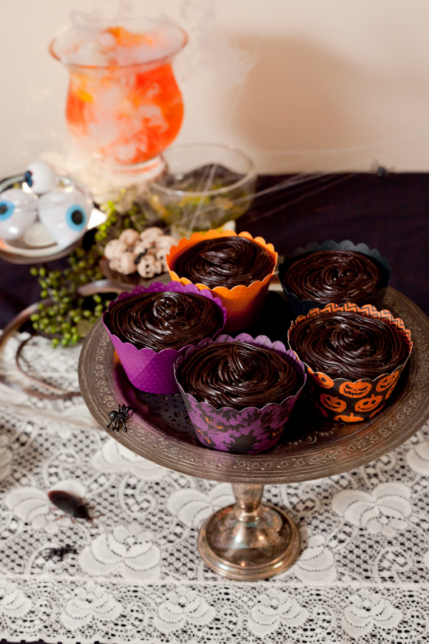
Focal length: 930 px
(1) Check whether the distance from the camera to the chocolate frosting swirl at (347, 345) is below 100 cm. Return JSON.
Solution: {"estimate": true}
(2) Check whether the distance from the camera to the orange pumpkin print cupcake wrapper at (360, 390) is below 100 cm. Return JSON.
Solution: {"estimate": true}
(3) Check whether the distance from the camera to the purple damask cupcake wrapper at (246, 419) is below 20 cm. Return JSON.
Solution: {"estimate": false}
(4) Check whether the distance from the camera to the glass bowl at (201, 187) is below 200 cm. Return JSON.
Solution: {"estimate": true}
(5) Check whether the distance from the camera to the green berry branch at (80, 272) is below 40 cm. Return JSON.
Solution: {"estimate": false}
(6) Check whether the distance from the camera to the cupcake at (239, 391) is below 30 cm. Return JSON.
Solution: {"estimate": false}
